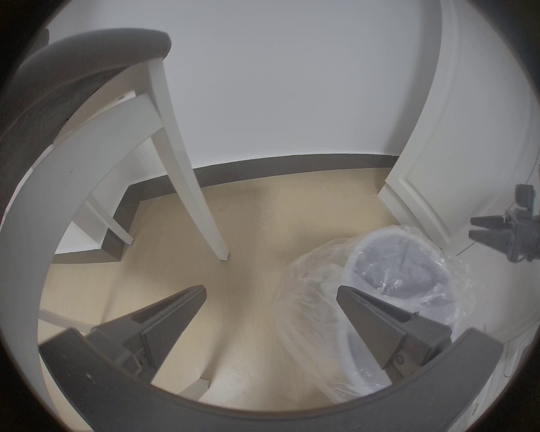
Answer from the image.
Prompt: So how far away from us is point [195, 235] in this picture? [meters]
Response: approx. 0.434 meters

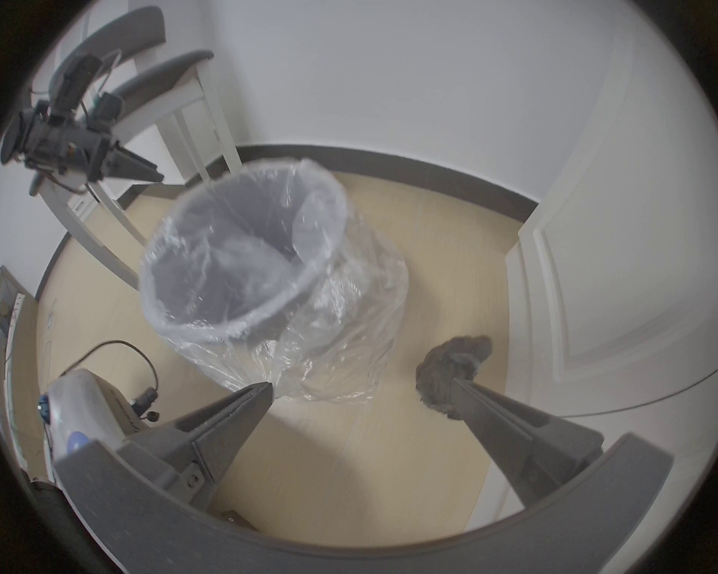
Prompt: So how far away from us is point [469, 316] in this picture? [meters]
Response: approx. 0.372 meters

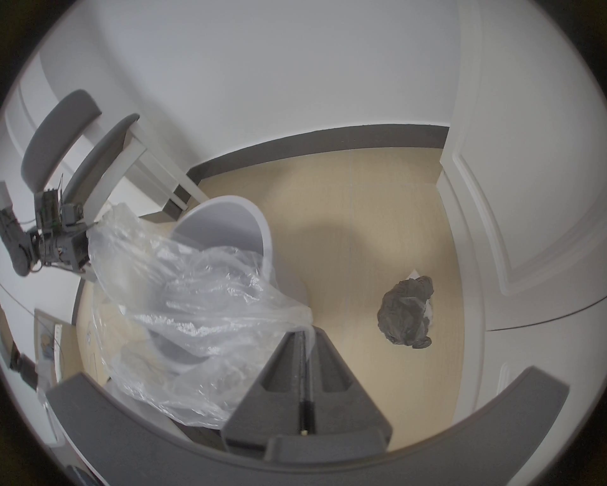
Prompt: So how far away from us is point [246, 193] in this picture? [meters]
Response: approx. 0.606 meters

